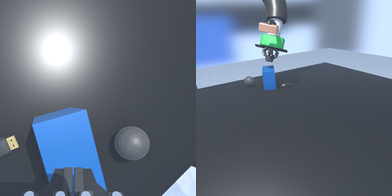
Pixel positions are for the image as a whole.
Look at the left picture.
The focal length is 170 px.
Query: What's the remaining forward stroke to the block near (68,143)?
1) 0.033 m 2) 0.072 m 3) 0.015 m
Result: 1
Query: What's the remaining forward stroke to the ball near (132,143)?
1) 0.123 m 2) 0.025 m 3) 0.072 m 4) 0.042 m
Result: 3
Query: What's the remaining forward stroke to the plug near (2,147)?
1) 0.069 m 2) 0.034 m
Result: 1
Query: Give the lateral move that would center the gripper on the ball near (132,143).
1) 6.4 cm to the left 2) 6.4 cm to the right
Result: 2
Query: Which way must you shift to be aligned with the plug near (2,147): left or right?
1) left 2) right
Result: 1
